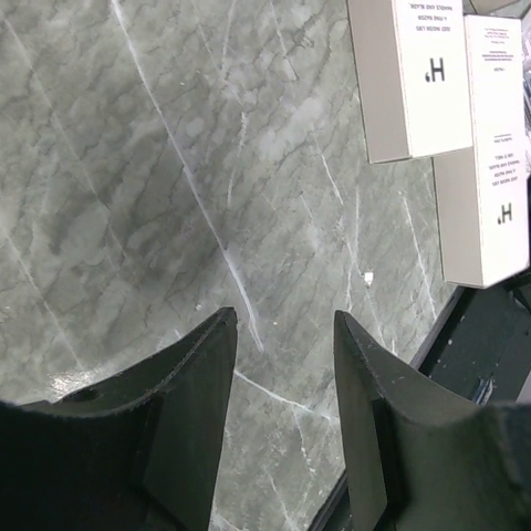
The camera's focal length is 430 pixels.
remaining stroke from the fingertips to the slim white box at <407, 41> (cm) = 15.0
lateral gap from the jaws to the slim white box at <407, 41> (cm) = right 5.8
